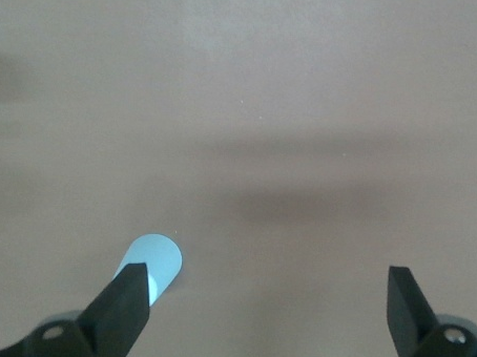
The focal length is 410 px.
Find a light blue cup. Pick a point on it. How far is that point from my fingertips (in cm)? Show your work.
Where the fingertips would meet: pixel (272, 274), depth ≈ 16.4 cm
Light blue cup: pixel (154, 256), depth ≈ 51.6 cm
Ahead = object depth − fingertip depth = 51.6 − 16.4 = 35.2 cm
Right of the fingertips ≈ -17.3 cm
Down from the fingertips ≈ 10.6 cm
Straight-line distance = √(ahead² + right² + down²) = √(35.2² + (-17.3)² + 10.6²) = 40.6 cm
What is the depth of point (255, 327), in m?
0.590
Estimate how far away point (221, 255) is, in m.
0.570
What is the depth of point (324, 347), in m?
0.599
